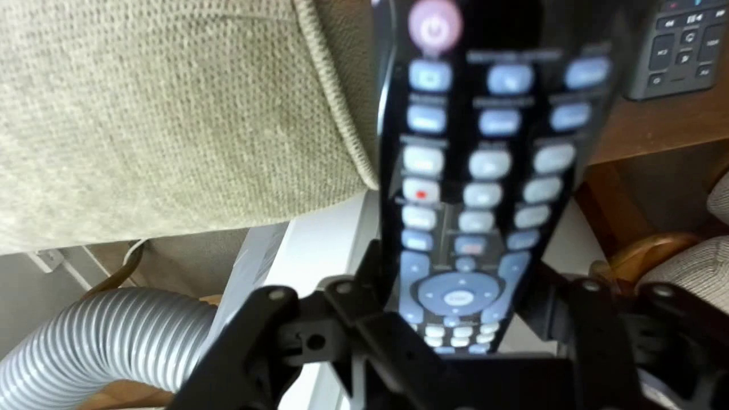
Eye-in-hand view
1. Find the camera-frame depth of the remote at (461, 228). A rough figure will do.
It's 0.11 m away.
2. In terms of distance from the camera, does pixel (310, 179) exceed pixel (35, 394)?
No
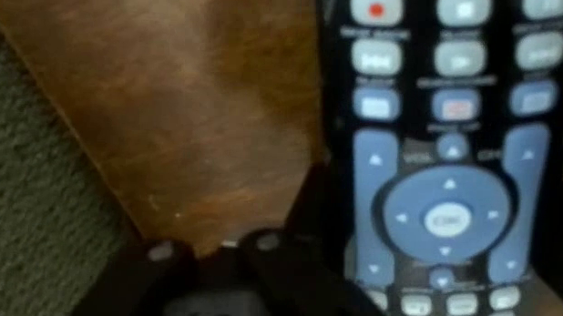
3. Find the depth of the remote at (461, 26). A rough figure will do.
It's 0.11 m away.
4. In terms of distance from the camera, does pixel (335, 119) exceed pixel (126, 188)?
No
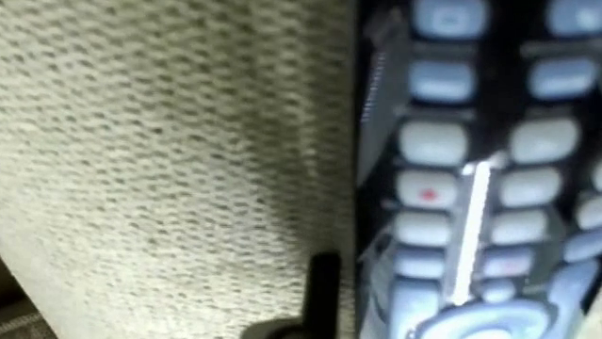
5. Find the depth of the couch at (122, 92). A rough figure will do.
It's 0.13 m away.
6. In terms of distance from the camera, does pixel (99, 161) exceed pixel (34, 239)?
No
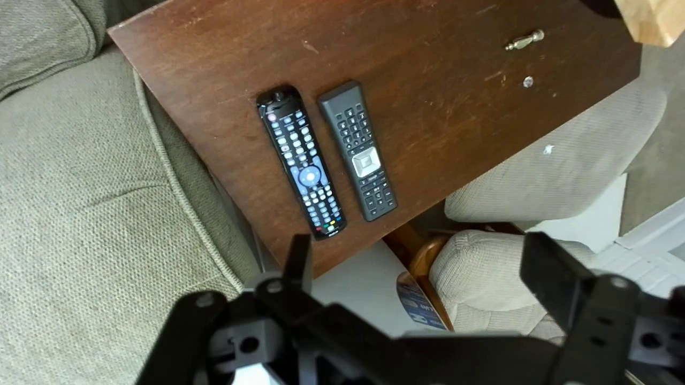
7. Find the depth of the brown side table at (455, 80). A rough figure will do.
It's 0.51 m away.
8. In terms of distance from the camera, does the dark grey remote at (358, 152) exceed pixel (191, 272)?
Yes
